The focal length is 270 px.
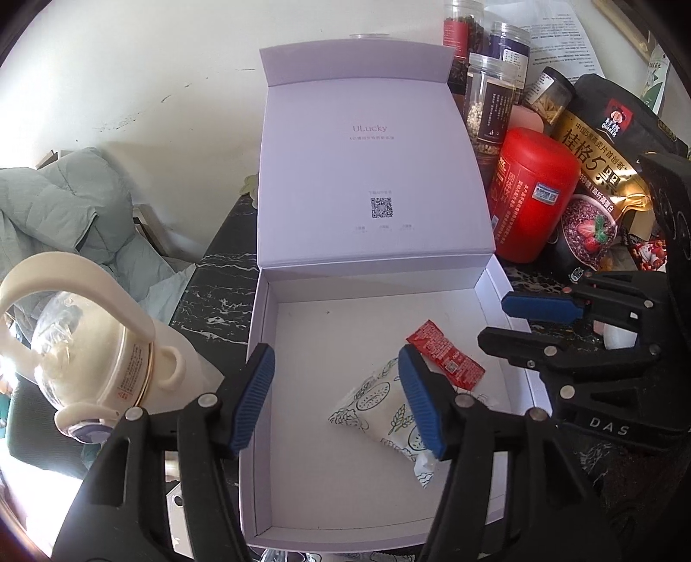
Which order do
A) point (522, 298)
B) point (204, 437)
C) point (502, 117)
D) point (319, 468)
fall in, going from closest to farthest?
point (204, 437) → point (522, 298) → point (319, 468) → point (502, 117)

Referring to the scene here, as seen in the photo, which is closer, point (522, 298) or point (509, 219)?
point (522, 298)

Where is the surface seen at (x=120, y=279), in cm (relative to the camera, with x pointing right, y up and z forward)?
(-60.0, -0.6, 55.3)

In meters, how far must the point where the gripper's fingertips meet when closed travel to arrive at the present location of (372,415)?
0.073

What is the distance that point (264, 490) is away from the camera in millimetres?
148

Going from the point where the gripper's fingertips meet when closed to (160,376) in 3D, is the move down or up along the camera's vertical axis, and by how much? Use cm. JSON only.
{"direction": "down", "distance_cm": 1.8}

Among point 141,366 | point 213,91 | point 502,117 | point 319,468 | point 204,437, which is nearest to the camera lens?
point 204,437

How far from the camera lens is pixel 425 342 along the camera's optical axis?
229 mm

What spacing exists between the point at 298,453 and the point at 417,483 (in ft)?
0.328

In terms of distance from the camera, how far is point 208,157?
0.493 m

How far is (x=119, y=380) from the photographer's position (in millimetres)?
83

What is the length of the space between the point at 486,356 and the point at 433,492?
0.449 ft

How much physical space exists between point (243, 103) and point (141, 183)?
0.406m

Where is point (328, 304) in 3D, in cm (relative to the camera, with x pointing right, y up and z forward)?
(-0.9, -2.8, 26.8)

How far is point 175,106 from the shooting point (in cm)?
39.3

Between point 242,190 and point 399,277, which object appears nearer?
point 399,277

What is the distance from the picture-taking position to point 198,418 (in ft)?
0.202

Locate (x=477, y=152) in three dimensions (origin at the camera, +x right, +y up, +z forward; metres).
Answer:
(0.164, 0.145, 0.255)

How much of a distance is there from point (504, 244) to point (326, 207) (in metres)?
0.222

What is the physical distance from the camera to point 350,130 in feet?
0.796

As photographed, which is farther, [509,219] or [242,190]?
[242,190]

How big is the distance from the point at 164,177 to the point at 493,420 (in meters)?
0.746

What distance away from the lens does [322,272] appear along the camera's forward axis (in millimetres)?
239

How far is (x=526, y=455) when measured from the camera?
4.6 centimetres

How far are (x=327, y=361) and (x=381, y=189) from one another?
16.4cm

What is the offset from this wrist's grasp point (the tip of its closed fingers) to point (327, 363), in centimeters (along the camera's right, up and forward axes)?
(-0.9, -4.3, 9.9)

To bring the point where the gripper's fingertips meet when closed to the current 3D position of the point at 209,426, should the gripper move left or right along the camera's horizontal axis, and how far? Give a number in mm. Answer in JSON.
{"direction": "left", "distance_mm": 37}
